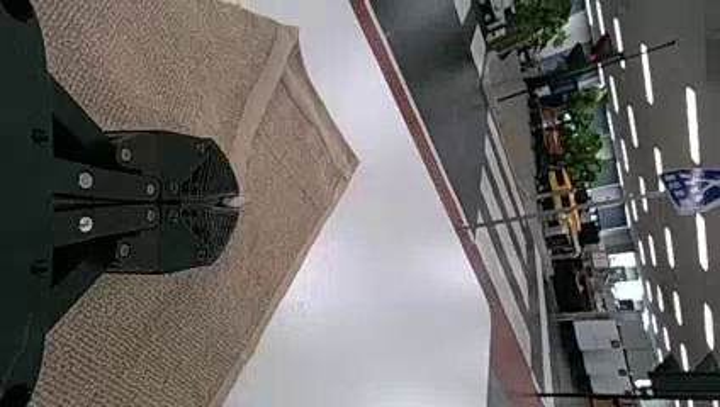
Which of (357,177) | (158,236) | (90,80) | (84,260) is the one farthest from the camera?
(357,177)

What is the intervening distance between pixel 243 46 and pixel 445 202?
3.009m

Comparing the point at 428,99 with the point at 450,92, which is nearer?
the point at 428,99

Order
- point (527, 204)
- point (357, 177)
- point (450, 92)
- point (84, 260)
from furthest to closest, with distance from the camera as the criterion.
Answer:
point (527, 204) > point (450, 92) > point (357, 177) > point (84, 260)

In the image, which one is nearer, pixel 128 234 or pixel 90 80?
pixel 128 234

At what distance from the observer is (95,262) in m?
0.123

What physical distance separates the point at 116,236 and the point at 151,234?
14 millimetres

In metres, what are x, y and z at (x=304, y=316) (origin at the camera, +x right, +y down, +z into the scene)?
(-0.042, 0.086, 0.276)

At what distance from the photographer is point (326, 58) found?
14.87 inches

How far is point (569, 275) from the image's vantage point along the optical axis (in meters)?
7.345

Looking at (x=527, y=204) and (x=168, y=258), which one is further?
(x=527, y=204)

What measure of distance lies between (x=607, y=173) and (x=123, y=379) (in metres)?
12.705

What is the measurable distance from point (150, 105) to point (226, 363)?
0.147m

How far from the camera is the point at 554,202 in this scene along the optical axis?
7.458 m

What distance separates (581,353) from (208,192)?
8098 millimetres

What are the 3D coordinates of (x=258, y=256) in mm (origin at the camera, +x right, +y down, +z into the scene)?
(-66, 36, 240)

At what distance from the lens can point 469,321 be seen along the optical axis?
57.7 centimetres

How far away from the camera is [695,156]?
5.374m

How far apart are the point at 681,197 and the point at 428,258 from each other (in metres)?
2.862

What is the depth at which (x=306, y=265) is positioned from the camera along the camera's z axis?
0.948 ft

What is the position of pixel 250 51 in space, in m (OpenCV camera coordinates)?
(-0.079, -0.109, 0.265)

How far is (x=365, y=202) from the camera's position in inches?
15.21

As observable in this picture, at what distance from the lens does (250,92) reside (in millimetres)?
260
